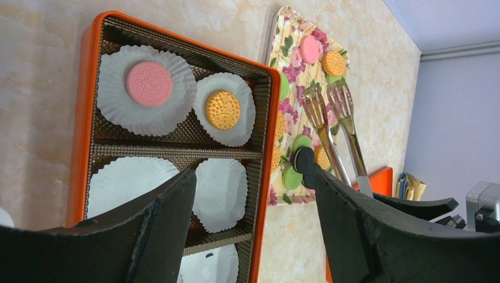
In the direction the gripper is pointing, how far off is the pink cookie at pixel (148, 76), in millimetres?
That'd be 130 mm.
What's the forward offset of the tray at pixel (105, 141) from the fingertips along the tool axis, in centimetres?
It's 5.8 cm.
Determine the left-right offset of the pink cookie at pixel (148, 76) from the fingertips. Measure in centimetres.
Just about 10.5 cm left.
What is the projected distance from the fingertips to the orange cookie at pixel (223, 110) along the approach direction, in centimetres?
The orange cookie at pixel (223, 110) is 14.9 cm ahead.
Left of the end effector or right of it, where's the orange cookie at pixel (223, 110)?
The orange cookie at pixel (223, 110)? left.
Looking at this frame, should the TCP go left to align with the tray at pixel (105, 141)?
Yes.
